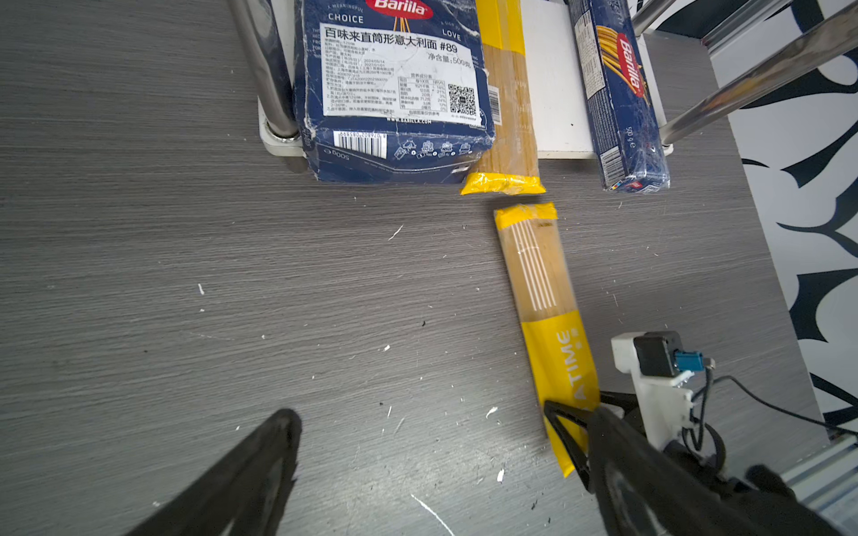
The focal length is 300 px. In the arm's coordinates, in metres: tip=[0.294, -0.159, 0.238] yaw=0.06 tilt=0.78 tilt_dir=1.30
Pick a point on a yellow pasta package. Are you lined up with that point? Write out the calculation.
Yellow pasta package: at (538, 268)
Going straight down, the gripper lands at: (370, 370)
Error right in the image ≈ 0.175 m
Error up in the image ≈ 0.099 m
Image right, in the arm's axes = (cos(yaw), sin(yaw)) = (cos(0.06), sin(0.06)) = (0.998, 0.060)
Image up, in the arm's axes = (-sin(yaw), cos(yaw)) = (-0.060, 0.998)
Move = error right * image right + error up * image up = 0.175 * (0.998, 0.060) + 0.099 * (-0.060, 0.998) = (0.169, 0.109) m
Target = tip + move = (0.294, -0.159) + (0.169, 0.109) = (0.463, -0.050) m
Distance to move = sqrt(0.169^2 + 0.109^2) = 0.201 m
Lined up (within 0.02 m)? 0.201 >= 0.02, so no
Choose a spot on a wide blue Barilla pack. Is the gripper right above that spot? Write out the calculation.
Wide blue Barilla pack: at (395, 93)
Going straight down, the gripper lands at: (370, 370)
Error right in the image ≈ -0.006 m (measured parallel to the ground, though from here the point appears right of the landing spot)
Error up in the image ≈ 0.187 m
Image right, in the arm's axes = (cos(yaw), sin(yaw)) = (cos(0.06), sin(0.06)) = (0.998, 0.060)
Image up, in the arm's axes = (-sin(yaw), cos(yaw)) = (-0.060, 0.998)
Move = error right * image right + error up * image up = -0.006 * (0.998, 0.060) + 0.187 * (-0.060, 0.998) = (-0.017, 0.186) m
Target = tip + move = (0.294, -0.159) + (-0.017, 0.186) = (0.277, 0.027) m
Distance to move = sqrt((-0.017)^2 + 0.186^2) = 0.187 m
Lined up (within 0.02 m)? 0.187 >= 0.02, so no
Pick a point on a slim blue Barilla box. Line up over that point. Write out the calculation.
Slim blue Barilla box: at (616, 93)
Going straight down, the gripper lands at: (370, 370)
Error right in the image ≈ 0.255 m
Error up in the image ≈ 0.285 m
Image right, in the arm's axes = (cos(yaw), sin(yaw)) = (cos(0.06), sin(0.06)) = (0.998, 0.060)
Image up, in the arm's axes = (-sin(yaw), cos(yaw)) = (-0.060, 0.998)
Move = error right * image right + error up * image up = 0.255 * (0.998, 0.060) + 0.285 * (-0.060, 0.998) = (0.237, 0.300) m
Target = tip + move = (0.294, -0.159) + (0.237, 0.300) = (0.531, 0.141) m
Distance to move = sqrt(0.237^2 + 0.300^2) = 0.382 m
Already lined up (within 0.02 m)? 0.382 >= 0.02, so no
